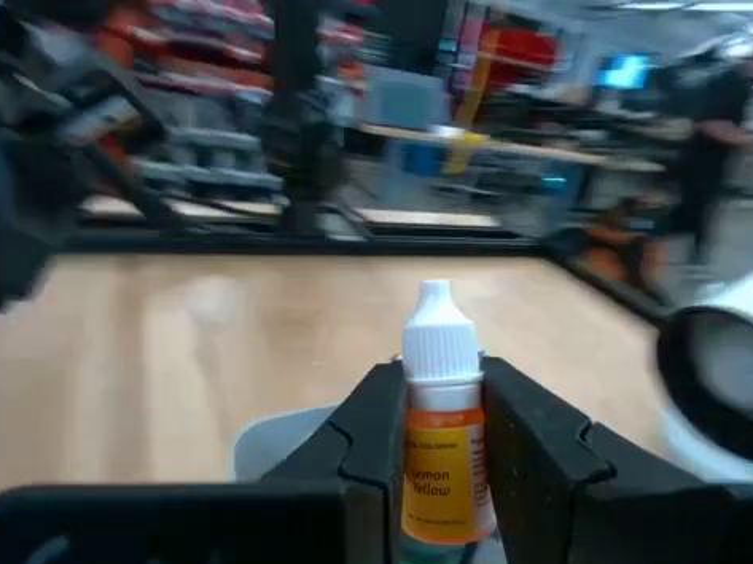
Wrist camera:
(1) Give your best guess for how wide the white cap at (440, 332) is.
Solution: Approximately 1.5cm
